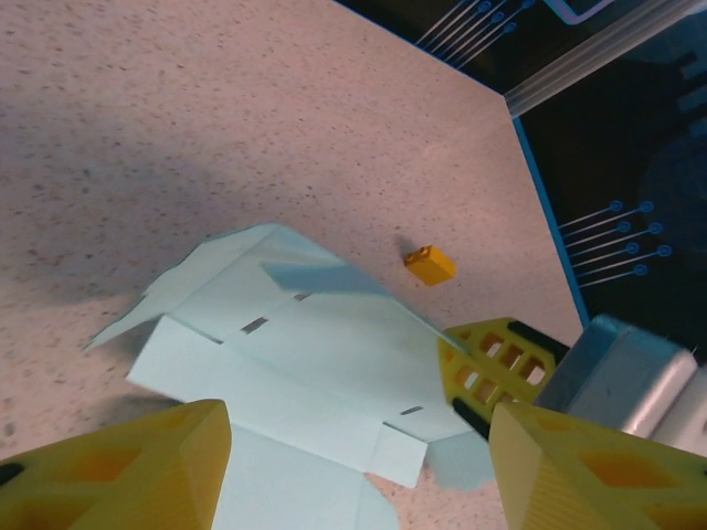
[request] Tell me if the spot at (349,131) is beyond 0.64 m from the camera. Format: JSON
[reply] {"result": false}
[request] More than 0.36 m between the camera and the spot at (686,335)? Format: JSON
[reply] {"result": true}
[request] Say the depth of the spot at (386,129). Give it in metres. Format: JSON
[reply] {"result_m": 0.481}
[request] Measure how far the spot at (562,251) and the spot at (349,131) are from each other. Give it in metres. Format: JSON
[reply] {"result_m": 0.492}
[request] Estimate the real-world distance between the spot at (686,335) and the spot at (654,24). Give it in metres. Format: JSON
[reply] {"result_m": 0.472}
[request] Tell me the distance from the viewpoint to the spot at (404,281). Give it in metres. Format: JSON
[reply] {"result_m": 0.418}
